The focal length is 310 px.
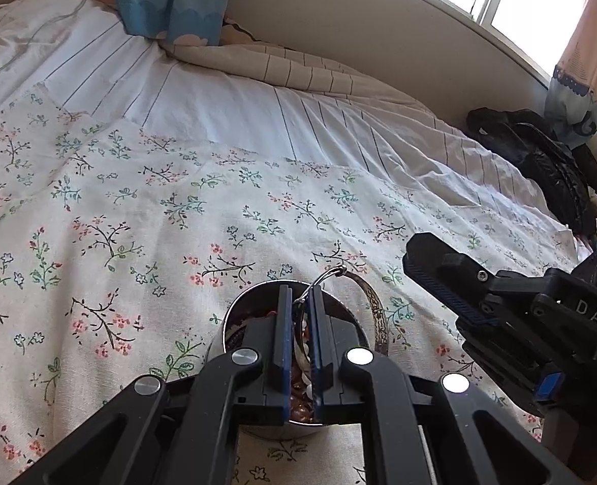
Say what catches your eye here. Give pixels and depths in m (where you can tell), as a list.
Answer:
- round metal bowl [337, 304]
- floral bedspread [94, 231]: 0.228 m
- silver bangle [379, 314]

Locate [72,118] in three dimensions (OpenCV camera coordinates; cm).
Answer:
(-32.2, -17.0, 33.4)

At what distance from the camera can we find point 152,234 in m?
0.247

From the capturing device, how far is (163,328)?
0.191m

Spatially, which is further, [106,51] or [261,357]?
[106,51]

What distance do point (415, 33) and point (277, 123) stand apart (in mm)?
674

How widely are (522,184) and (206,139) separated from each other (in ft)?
2.592

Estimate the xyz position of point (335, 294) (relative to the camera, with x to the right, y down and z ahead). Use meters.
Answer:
(0.031, 0.044, 0.264)

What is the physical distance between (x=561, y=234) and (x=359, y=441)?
76.0 cm

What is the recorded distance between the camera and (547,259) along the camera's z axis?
0.483m

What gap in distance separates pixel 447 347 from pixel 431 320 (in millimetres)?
30

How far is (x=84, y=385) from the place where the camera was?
0.442 ft

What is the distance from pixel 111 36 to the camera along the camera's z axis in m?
0.441

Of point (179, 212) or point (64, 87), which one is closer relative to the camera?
point (179, 212)

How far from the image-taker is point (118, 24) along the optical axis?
0.464m

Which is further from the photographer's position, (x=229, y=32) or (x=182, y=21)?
(x=229, y=32)

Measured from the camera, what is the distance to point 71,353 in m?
0.143

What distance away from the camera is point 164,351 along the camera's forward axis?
0.591 ft
